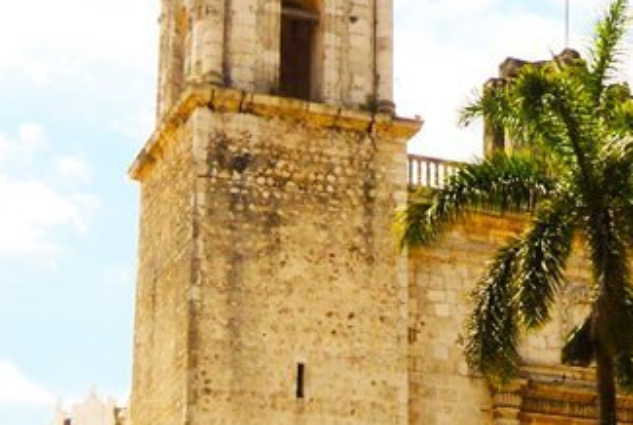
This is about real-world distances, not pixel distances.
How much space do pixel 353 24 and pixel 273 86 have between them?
5.12 ft

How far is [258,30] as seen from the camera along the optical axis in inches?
1033

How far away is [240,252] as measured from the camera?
2485 cm

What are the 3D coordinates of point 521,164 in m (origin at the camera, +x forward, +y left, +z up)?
(21.04, -2.20, 0.51)

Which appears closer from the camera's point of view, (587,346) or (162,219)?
(587,346)

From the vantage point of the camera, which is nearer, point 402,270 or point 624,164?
point 624,164

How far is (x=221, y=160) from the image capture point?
25191mm

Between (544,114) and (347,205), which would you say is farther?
(347,205)

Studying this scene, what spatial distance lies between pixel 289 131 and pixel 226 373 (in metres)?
3.45

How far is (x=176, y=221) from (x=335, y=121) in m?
2.48

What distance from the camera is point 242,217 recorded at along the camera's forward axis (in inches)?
985

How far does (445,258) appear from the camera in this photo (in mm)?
26281

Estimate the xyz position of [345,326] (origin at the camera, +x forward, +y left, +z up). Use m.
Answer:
(24.99, -0.37, -1.45)

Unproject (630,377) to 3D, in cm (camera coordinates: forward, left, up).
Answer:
(2081, -334, -175)

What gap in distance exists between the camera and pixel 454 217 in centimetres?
2152

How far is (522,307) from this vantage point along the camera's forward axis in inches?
794

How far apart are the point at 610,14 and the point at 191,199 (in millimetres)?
6525

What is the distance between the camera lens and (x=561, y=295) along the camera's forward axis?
2690 centimetres

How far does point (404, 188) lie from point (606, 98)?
5366 mm

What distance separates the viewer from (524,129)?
20995 mm

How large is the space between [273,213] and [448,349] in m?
2.99
